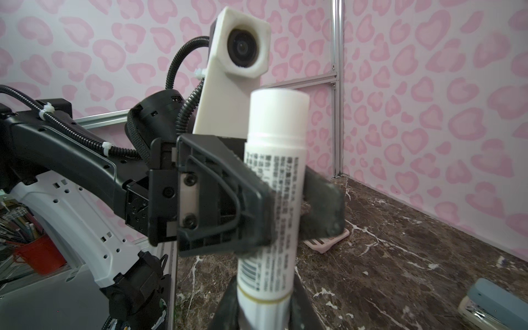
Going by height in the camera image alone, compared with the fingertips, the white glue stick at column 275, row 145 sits higher.
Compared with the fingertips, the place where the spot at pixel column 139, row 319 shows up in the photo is lower.
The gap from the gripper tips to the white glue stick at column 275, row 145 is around 6.4 cm.
